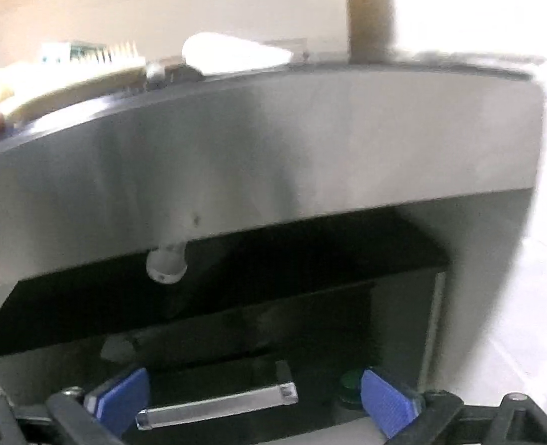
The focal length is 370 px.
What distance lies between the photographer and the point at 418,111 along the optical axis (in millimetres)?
197

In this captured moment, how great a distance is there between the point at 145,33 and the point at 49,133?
0.757 ft

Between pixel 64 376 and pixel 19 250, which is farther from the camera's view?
pixel 64 376

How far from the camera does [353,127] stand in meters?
0.195

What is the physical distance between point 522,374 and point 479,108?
0.200 m

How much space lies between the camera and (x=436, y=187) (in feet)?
0.727

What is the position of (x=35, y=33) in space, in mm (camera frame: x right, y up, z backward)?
(-246, 215, -301)

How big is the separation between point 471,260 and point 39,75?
1.319 ft

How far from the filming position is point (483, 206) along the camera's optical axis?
0.268 m

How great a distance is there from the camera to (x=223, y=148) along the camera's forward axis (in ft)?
0.615

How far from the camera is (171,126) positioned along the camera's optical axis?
17.7cm

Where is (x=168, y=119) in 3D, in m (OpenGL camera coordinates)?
(-0.051, 0.052, -0.175)

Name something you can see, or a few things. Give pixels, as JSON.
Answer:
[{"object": "drawer", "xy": [208, 336]}]

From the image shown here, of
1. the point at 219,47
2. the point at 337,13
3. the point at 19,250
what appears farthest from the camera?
the point at 337,13

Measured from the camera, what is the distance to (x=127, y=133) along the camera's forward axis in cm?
17.3

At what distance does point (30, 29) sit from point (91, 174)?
0.275 metres

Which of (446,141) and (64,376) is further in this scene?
(64,376)

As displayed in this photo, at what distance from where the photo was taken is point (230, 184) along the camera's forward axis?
19.7 cm
